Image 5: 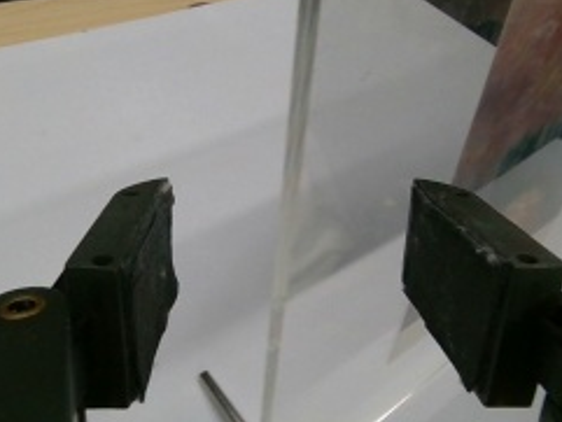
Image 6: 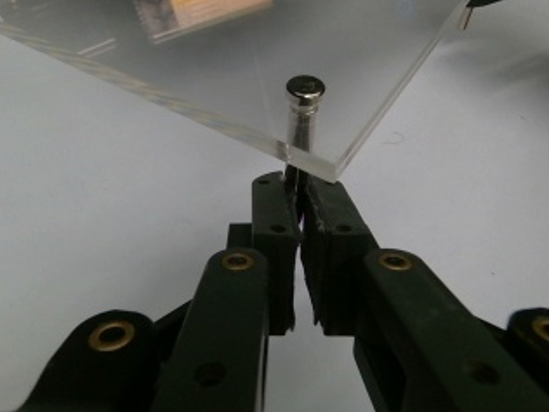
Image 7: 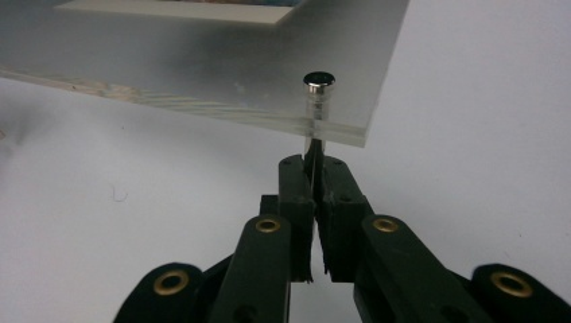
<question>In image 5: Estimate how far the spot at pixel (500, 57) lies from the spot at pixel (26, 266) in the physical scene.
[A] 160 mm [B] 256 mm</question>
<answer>[B] 256 mm</answer>
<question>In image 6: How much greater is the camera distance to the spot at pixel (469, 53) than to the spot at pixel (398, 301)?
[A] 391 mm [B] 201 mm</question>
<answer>[B] 201 mm</answer>
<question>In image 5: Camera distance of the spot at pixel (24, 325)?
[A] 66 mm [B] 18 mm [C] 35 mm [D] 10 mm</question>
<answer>[A] 66 mm</answer>
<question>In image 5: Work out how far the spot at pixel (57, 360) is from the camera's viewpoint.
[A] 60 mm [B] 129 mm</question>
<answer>[A] 60 mm</answer>
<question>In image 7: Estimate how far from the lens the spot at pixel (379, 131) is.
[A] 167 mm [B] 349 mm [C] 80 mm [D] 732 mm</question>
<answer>[A] 167 mm</answer>
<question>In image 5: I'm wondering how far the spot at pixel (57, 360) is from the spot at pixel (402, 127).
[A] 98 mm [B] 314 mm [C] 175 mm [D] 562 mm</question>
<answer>[A] 98 mm</answer>
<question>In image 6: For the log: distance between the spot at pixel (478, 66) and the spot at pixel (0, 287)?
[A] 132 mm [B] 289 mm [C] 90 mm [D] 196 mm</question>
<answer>[B] 289 mm</answer>
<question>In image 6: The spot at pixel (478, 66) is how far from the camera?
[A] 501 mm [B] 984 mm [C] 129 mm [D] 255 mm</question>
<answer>[D] 255 mm</answer>
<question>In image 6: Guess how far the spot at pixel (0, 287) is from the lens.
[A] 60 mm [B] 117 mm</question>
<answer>[B] 117 mm</answer>
